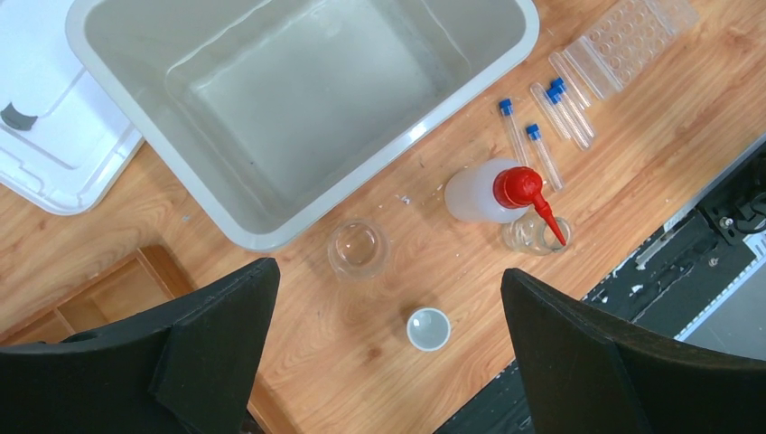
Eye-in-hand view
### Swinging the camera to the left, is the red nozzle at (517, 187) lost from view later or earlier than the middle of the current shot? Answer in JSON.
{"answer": "earlier"}

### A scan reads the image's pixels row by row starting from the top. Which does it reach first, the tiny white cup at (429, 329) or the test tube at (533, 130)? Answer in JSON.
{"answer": "the test tube"}

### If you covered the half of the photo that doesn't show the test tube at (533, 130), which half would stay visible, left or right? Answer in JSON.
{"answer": "right"}

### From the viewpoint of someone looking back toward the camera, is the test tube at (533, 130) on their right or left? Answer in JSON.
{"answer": "left"}

